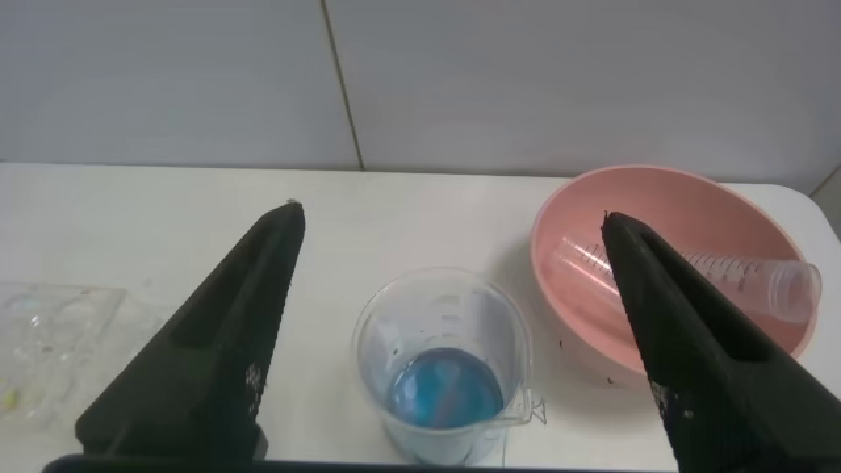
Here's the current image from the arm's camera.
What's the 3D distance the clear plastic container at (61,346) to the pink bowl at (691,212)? about 46.2 cm
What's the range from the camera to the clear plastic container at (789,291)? about 23.2 cm
